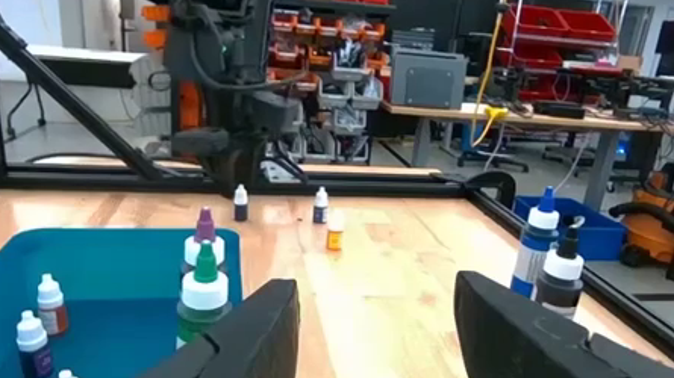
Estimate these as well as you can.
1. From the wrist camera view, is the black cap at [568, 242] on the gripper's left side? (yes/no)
No
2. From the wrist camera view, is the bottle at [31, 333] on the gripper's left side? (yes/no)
Yes
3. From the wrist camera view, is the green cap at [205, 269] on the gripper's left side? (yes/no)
Yes
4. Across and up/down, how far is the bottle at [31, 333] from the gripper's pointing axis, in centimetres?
21 centimetres to the left, 14 centimetres down
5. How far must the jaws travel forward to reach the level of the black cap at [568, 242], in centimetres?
Around 25 centimetres
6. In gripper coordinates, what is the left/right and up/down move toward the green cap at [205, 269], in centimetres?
9 centimetres to the left, 8 centimetres down
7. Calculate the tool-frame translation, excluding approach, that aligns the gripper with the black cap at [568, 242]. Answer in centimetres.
18 centimetres to the right, 11 centimetres down
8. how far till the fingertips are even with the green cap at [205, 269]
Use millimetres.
Around 168 millimetres
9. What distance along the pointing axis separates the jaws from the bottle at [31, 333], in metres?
Around 0.18 metres
